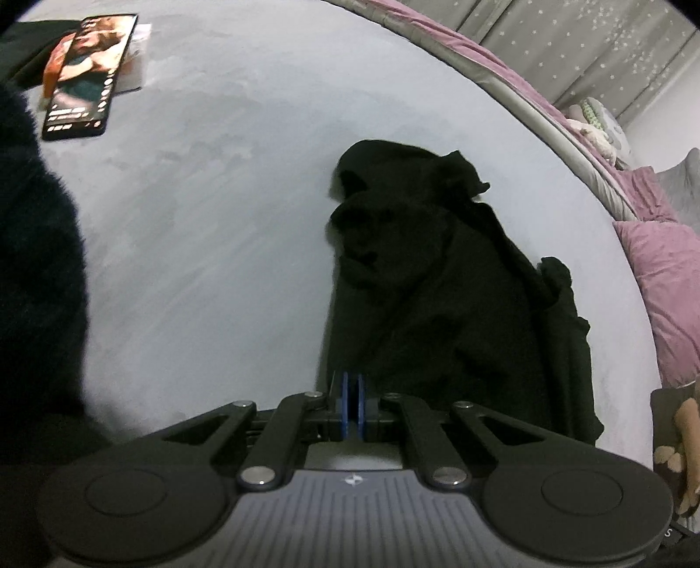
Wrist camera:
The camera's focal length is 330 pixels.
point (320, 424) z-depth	9.8 centimeters.
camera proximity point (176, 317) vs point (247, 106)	Point (176, 317).
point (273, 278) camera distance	21.1 centimeters.
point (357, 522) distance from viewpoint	4.7 centimeters.
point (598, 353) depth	37.1 centimeters.
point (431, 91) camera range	56.3 centimeters.
